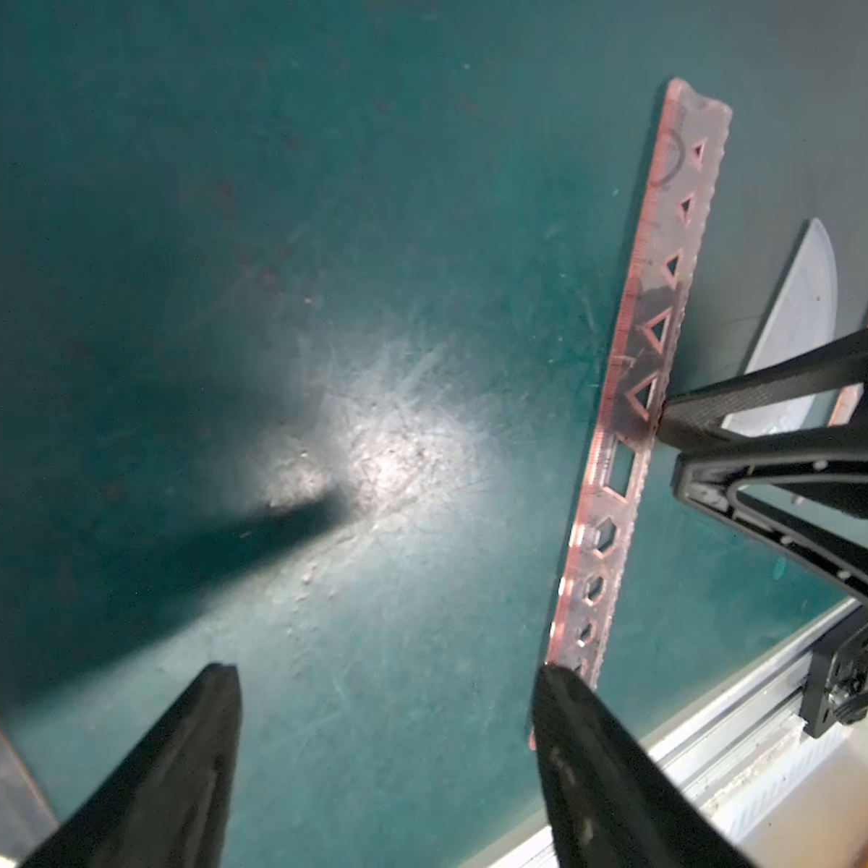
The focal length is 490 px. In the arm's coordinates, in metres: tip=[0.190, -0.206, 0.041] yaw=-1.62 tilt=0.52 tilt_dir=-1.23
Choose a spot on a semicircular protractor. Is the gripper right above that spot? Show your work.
Semicircular protractor: pixel (792, 324)
Where the gripper would land: (328, 601)
Offset right in the picture ≈ 0.198 m
Offset up in the picture ≈ 0.057 m
Picture right, in the arm's axes = (cos(yaw), sin(yaw)) = (cos(-1.62), sin(-1.62)) = (-0.049, -0.999)
Picture up, in the arm's axes = (-sin(yaw), cos(yaw)) = (0.999, -0.049)
Move = offset right × picture right + offset up × picture up = 0.198 × (-0.049, -0.999) + 0.057 × (0.999, -0.049) = (0.047, -0.201) m
Target = tip + move = (0.190, -0.206) + (0.047, -0.201) = (0.237, -0.407) m
Distance to move = √(0.047² + (-0.201)²) = 0.206 m
Lined up (within 0.02 m)? 0.206 ≥ 0.02, so no
